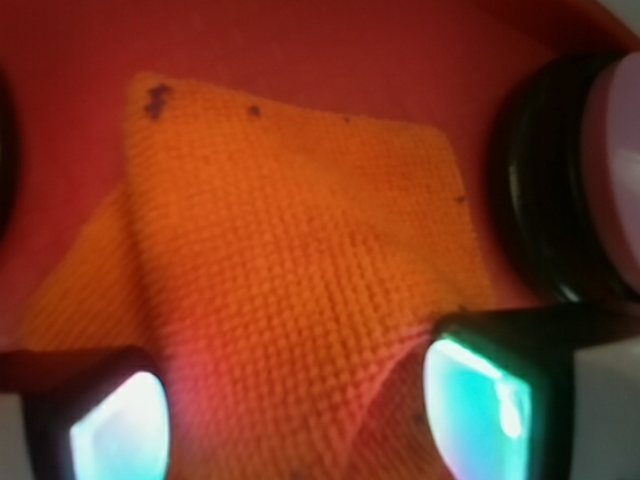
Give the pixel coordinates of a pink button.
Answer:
(620, 184)

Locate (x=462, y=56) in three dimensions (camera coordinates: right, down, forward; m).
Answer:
(0.043, -0.056, 0.106)

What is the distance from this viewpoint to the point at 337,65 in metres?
0.101

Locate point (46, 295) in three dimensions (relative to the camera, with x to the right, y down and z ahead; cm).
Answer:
(-6.7, 1.4, 8.0)

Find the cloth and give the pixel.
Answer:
(299, 270)

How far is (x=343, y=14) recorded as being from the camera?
0.101 metres

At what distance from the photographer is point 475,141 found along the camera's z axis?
105 mm

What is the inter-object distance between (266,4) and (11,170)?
8.1 cm

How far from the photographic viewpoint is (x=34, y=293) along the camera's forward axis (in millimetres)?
80

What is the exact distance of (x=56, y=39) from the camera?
83 mm

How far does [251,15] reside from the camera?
0.096 meters

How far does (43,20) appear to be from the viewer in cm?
8.2

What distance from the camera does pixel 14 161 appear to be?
79mm

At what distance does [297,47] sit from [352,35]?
0.017 meters

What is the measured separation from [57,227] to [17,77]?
41mm

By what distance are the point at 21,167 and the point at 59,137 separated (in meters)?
0.012
